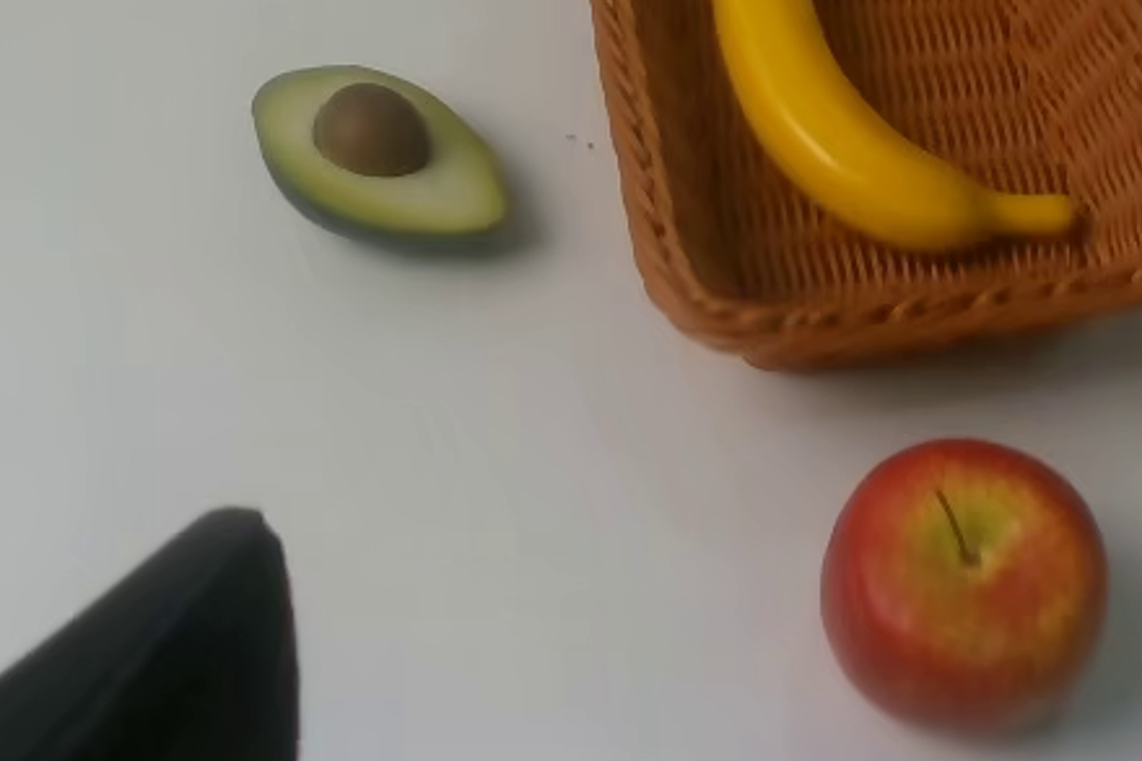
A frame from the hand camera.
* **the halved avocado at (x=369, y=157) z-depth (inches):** 20.5
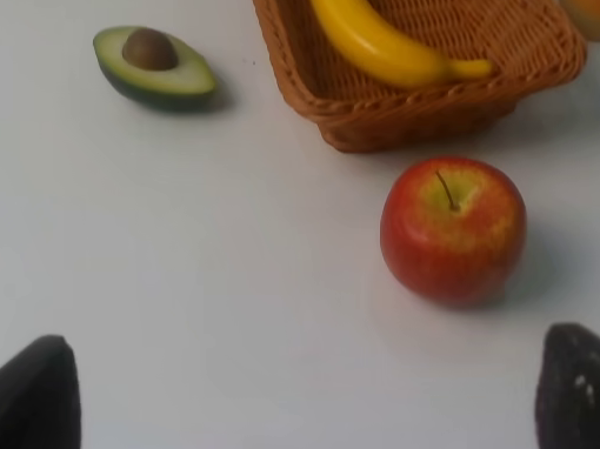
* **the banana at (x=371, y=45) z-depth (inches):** 19.2
